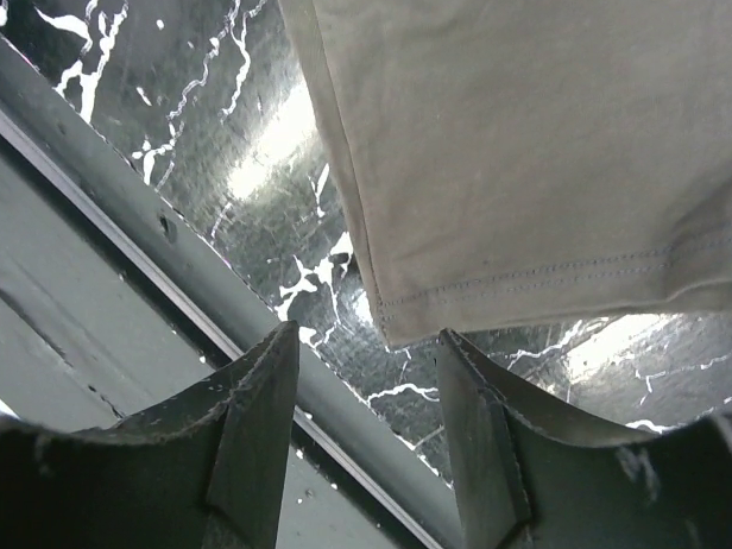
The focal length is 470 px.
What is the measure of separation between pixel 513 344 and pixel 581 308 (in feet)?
0.088

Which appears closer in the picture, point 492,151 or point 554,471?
point 554,471

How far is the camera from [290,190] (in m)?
0.174

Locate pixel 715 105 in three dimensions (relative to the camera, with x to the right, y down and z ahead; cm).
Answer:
(10.1, -4.9, 13.2)

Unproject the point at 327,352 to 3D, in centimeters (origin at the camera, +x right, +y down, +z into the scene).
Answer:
(-1.6, 3.2, 19.3)

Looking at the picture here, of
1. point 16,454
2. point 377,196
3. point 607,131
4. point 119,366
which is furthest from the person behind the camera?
point 119,366

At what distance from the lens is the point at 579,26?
13.5 cm

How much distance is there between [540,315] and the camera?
0.165 meters

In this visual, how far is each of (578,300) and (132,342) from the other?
0.629ft

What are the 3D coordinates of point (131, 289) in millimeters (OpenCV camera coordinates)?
(-105, 7, 207)

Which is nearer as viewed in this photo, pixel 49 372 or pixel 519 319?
pixel 519 319

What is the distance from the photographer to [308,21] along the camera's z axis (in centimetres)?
15.4

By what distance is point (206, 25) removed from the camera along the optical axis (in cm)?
16.3

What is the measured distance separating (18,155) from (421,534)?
24.8 centimetres

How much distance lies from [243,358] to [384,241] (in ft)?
0.248

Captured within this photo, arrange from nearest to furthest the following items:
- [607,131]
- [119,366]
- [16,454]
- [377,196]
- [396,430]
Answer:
1. [16,454]
2. [607,131]
3. [377,196]
4. [396,430]
5. [119,366]

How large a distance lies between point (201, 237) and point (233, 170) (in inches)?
1.26

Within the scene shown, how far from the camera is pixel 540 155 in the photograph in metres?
0.149

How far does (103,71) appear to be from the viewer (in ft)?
0.586

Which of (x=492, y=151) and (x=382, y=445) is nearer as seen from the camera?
(x=492, y=151)

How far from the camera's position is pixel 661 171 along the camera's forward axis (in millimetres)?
141

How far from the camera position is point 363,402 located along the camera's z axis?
196 mm

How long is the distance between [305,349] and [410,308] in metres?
0.051
